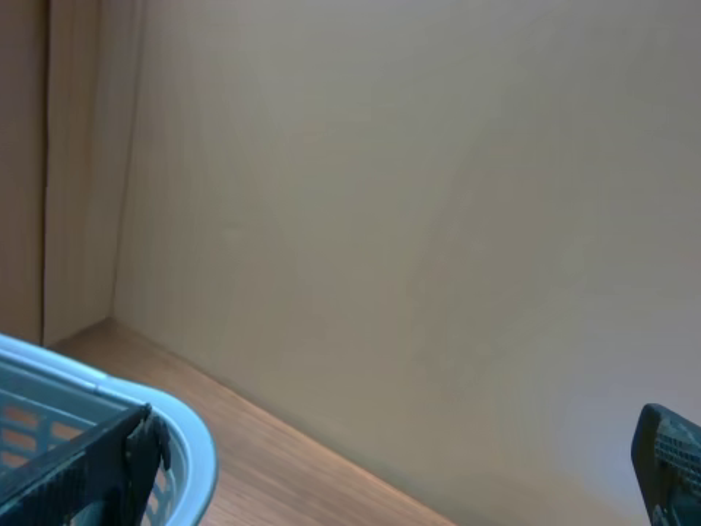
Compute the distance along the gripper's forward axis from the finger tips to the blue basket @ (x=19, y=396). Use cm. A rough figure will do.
Approx. 18 centimeters.
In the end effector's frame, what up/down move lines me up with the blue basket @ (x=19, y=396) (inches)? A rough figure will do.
6 inches down.
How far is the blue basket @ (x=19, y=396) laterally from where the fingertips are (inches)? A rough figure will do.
10 inches to the left.
